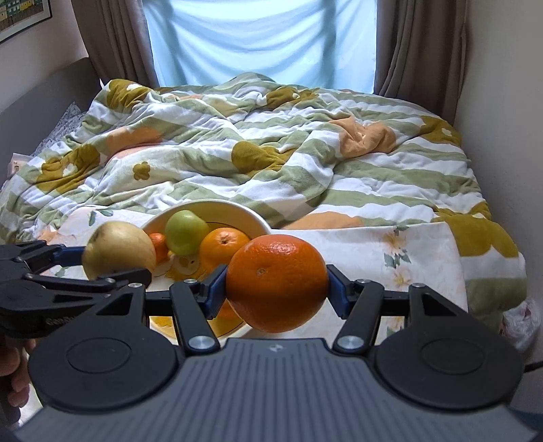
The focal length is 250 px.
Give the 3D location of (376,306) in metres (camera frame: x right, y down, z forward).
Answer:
(0.034, 0.032, 0.076)

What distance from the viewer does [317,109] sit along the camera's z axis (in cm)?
86.1

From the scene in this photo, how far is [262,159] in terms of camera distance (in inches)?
25.81

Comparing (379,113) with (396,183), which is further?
(379,113)

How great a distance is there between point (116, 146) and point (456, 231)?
1.050 m

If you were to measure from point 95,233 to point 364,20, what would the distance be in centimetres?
137.8

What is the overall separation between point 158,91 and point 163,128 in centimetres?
53.0

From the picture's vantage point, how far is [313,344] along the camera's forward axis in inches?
2.24

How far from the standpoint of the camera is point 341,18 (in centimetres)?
96.7

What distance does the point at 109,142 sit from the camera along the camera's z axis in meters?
0.775

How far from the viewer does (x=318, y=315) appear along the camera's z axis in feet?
0.792

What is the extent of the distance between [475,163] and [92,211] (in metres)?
1.229

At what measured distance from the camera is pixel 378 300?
0.261 ft

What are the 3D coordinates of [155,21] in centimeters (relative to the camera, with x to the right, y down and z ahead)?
(-70.0, -110.4, 104.8)

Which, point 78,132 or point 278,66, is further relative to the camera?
point 278,66

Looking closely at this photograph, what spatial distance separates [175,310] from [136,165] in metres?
0.750

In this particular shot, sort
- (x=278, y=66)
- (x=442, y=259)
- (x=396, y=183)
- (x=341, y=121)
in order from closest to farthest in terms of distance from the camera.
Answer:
1. (x=442, y=259)
2. (x=396, y=183)
3. (x=341, y=121)
4. (x=278, y=66)

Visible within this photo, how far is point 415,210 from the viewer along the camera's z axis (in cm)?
49.3

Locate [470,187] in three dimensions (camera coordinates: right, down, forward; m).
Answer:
(0.554, -0.064, 0.560)

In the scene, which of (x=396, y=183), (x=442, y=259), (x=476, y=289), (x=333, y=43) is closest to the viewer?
(x=442, y=259)

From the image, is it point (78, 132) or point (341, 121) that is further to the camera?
point (78, 132)

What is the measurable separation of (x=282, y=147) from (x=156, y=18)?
1214mm

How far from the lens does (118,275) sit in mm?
151
